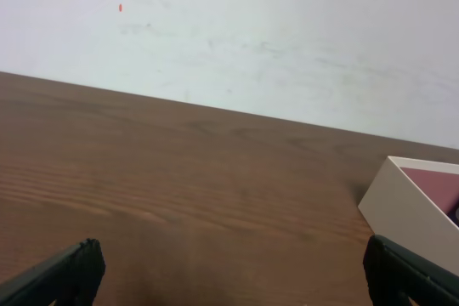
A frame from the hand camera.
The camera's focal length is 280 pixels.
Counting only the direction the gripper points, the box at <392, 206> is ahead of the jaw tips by 8 inches.
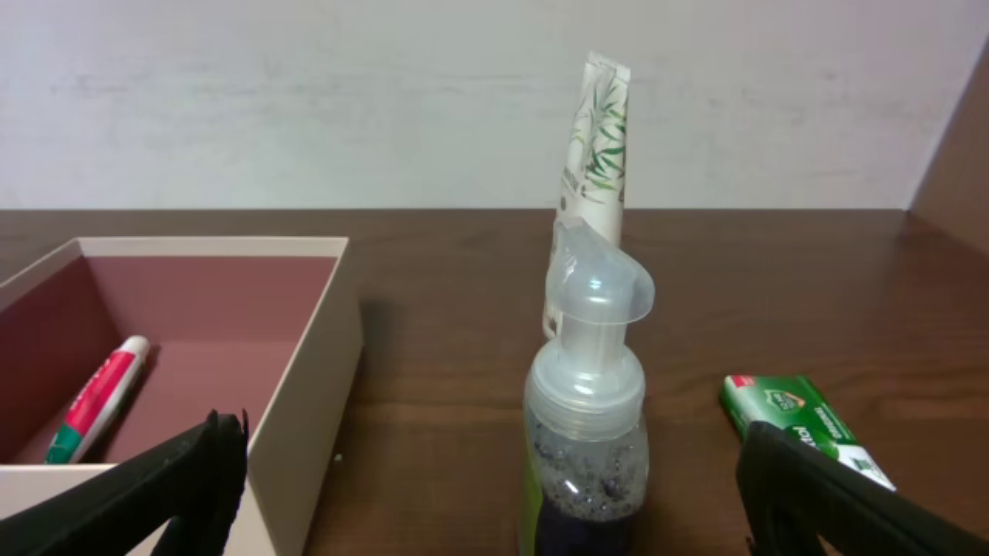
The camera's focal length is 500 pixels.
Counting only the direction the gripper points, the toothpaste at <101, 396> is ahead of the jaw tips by 7 inches.
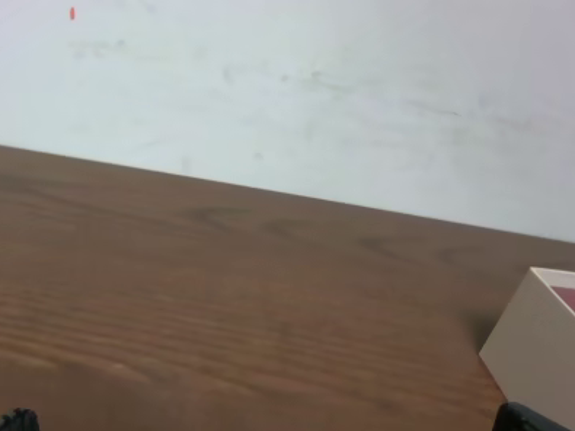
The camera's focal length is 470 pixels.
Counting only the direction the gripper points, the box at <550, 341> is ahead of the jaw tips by 8 inches.
